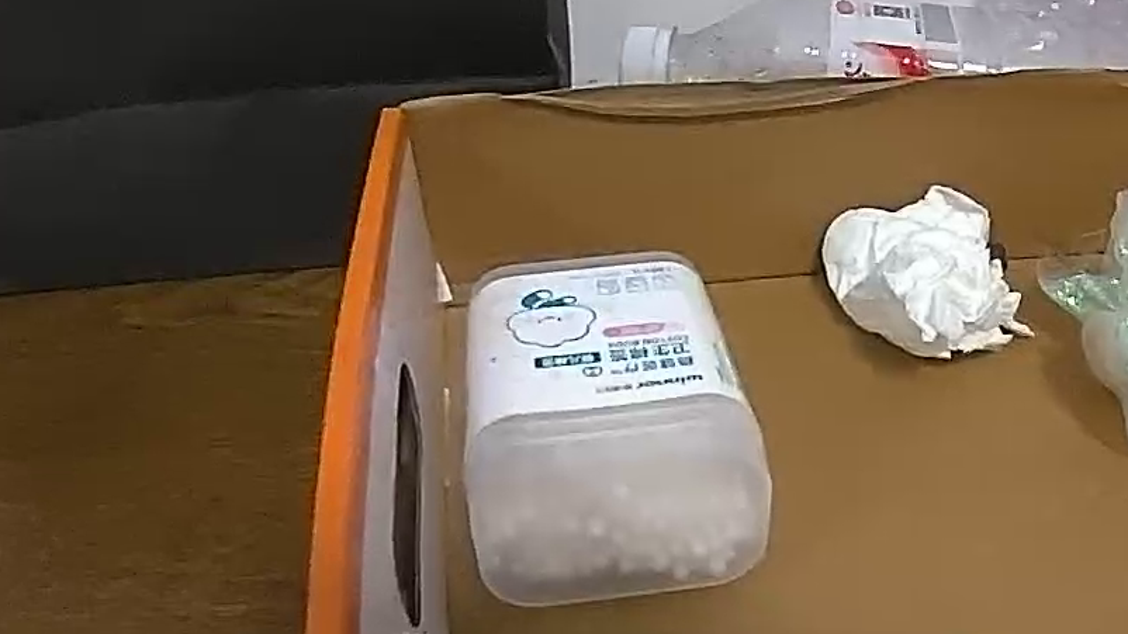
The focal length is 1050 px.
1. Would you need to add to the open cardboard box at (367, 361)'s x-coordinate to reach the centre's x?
yes
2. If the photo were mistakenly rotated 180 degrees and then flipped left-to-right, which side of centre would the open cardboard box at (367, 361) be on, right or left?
left
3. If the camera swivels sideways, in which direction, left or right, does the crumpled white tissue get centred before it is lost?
right
